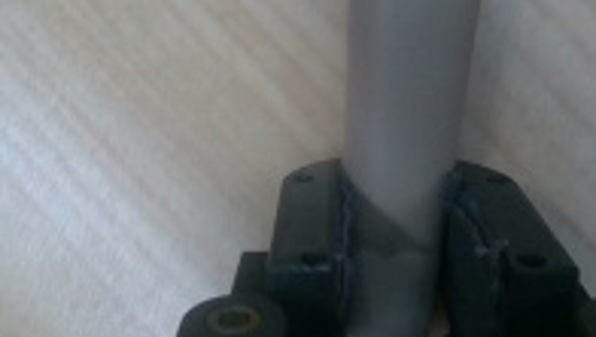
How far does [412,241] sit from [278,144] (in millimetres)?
36

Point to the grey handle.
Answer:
[421, 7]

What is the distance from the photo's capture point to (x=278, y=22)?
4.63 inches

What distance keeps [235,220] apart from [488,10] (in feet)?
0.19

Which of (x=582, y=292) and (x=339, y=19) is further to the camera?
(x=339, y=19)

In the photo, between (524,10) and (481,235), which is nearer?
(481,235)

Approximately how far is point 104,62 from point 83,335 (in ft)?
0.16

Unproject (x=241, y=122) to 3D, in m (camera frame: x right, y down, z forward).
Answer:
(-0.010, -0.008, 0.116)

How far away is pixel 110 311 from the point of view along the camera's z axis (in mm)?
114

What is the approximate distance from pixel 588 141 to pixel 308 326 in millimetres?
64

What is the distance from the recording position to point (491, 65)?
0.11 meters

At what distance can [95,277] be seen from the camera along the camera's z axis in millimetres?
115

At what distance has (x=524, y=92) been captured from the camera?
0.11 meters

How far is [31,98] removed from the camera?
0.12m

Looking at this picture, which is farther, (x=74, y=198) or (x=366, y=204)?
(x=74, y=198)

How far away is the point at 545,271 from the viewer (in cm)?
7.1

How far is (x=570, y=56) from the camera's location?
11.3cm

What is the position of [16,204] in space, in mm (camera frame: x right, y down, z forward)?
(-49, 6, 117)
